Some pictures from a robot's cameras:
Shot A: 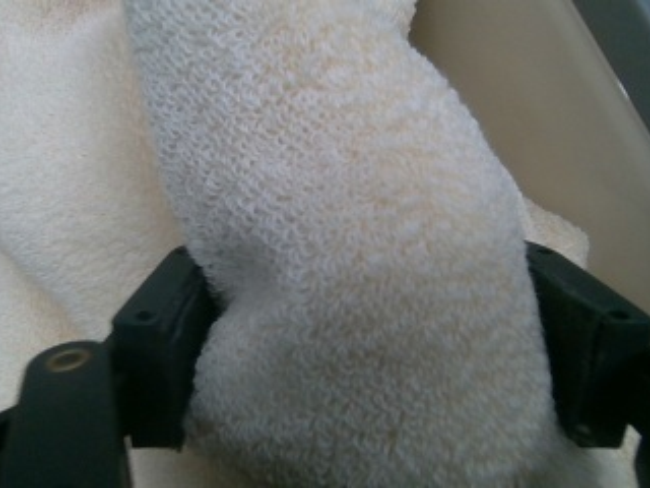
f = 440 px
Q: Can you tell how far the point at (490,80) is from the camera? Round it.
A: 14 cm
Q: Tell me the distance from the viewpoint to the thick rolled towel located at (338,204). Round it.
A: 7 cm
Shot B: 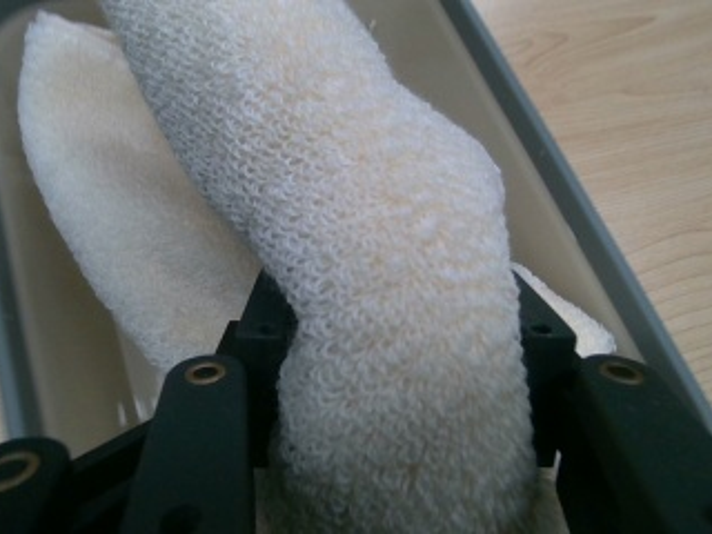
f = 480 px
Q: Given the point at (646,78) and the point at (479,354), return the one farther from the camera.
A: the point at (646,78)
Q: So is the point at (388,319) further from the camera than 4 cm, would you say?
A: yes
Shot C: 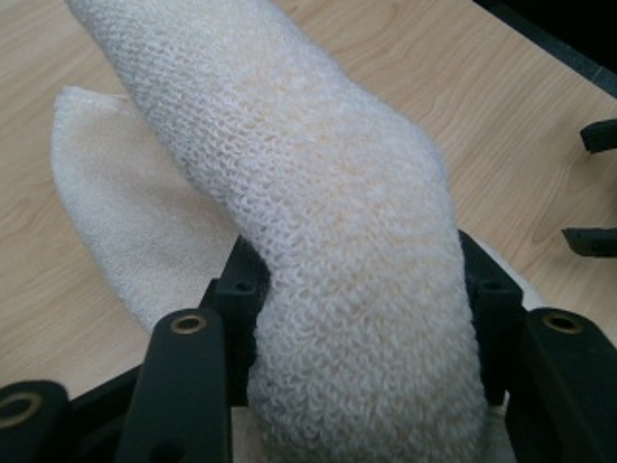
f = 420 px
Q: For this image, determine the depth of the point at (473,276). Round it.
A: 8 cm
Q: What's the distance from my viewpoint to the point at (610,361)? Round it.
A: 6 cm
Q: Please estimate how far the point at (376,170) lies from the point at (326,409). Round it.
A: 4 cm
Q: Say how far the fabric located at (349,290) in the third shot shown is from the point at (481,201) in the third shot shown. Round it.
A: 28 cm
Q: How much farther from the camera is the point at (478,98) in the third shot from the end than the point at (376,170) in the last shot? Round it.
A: 6 cm
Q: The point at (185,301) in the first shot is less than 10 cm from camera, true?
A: yes
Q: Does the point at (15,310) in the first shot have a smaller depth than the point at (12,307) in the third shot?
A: yes
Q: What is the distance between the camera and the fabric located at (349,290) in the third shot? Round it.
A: 7 cm
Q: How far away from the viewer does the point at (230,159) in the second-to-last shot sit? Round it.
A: 9 cm
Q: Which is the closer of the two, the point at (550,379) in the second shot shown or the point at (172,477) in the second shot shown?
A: the point at (172,477) in the second shot shown
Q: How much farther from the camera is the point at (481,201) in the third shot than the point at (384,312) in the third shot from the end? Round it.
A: 25 cm
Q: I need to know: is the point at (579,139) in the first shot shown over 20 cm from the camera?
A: no
